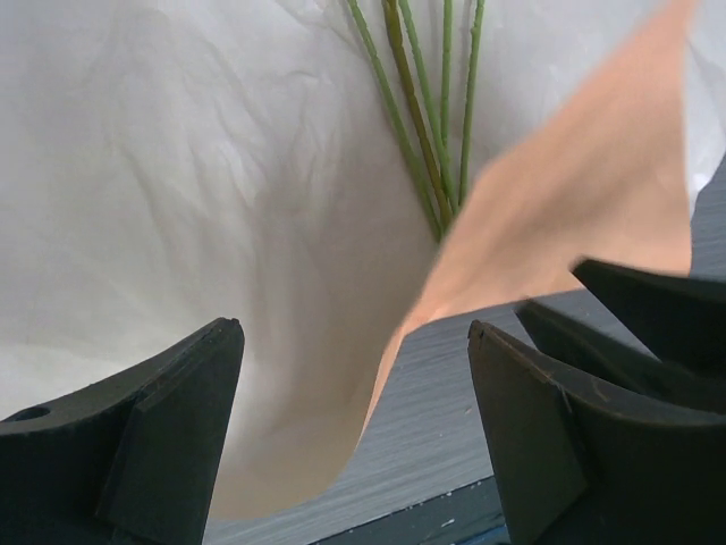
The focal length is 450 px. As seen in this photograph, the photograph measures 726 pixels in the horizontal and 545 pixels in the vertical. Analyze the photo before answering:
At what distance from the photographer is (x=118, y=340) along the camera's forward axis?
0.772ft

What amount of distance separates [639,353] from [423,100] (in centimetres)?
18.4

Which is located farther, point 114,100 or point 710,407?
point 114,100

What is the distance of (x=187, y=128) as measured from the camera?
0.740ft

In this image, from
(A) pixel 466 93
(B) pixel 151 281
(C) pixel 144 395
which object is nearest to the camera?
(C) pixel 144 395

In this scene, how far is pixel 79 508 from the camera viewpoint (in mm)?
65

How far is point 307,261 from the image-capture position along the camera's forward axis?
269mm

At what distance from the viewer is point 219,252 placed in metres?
0.247

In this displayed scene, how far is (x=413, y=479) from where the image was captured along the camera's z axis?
34.7 centimetres

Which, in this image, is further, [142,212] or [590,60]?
[590,60]

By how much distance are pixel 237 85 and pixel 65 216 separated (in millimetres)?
106

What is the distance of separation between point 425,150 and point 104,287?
0.199 metres

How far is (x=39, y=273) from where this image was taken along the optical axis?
0.701 ft

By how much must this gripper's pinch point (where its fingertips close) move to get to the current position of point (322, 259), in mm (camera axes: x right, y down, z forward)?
(-22, -28, 124)

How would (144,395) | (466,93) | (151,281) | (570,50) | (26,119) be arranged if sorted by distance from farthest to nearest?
(570,50) → (466,93) → (151,281) → (26,119) → (144,395)

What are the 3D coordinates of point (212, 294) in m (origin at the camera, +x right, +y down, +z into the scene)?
(-0.085, 0.011, 0.251)

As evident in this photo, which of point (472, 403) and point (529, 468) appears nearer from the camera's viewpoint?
point (529, 468)

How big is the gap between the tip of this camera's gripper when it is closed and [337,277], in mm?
133

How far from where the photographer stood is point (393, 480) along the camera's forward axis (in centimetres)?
33.8

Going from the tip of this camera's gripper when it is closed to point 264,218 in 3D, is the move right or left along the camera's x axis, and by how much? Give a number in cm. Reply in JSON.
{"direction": "left", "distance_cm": 5.3}

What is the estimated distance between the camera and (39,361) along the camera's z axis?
0.729 ft

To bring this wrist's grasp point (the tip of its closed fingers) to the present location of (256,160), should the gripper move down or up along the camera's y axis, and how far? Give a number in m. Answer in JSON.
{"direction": "up", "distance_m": 0.080}

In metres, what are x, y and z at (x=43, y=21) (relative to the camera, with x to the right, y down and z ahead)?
(-0.140, -0.111, 0.193)

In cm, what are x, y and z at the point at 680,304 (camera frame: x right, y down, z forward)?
(15.7, 1.5, 21.8)

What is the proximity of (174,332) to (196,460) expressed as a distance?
153mm

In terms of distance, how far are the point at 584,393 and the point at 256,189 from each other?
204 millimetres

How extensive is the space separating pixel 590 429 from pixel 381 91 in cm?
23.4
